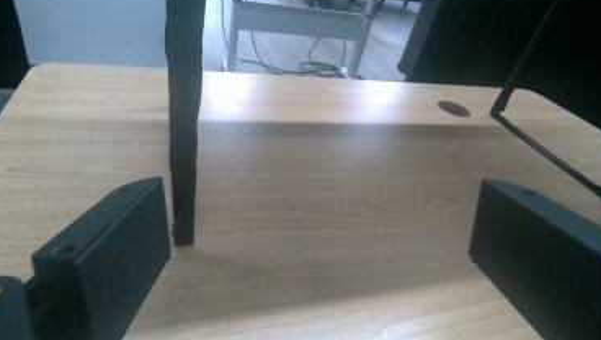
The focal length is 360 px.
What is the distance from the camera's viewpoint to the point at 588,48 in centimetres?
85.2

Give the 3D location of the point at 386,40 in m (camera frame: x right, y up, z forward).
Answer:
(0.686, 1.044, 2.871)

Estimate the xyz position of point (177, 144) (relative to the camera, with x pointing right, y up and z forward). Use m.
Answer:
(-0.056, 0.012, 0.160)

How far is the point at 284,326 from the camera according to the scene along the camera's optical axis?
181mm

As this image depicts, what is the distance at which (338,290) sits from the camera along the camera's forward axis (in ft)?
0.68

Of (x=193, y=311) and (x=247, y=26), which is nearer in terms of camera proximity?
(x=193, y=311)

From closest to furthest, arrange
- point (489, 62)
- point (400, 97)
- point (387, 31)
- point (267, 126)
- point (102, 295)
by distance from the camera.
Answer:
1. point (102, 295)
2. point (267, 126)
3. point (400, 97)
4. point (489, 62)
5. point (387, 31)

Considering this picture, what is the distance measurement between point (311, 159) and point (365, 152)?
0.06 m

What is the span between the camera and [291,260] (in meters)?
0.22

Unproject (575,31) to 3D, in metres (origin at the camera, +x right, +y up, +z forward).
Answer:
(0.663, 0.333, 0.873)

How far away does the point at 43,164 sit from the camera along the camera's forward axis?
0.24m

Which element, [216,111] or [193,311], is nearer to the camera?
[193,311]

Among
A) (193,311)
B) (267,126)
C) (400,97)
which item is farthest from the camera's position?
(400,97)

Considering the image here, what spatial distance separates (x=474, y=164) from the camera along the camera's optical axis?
35.4cm

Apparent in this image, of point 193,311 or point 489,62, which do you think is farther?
point 489,62

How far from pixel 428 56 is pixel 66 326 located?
1.73m

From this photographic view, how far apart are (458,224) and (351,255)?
0.327ft

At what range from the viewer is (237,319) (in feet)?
0.59

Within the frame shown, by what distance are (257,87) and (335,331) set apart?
0.29 m

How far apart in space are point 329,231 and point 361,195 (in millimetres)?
52

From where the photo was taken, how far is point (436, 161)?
0.35 metres

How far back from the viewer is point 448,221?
275mm

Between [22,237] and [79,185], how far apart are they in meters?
0.05
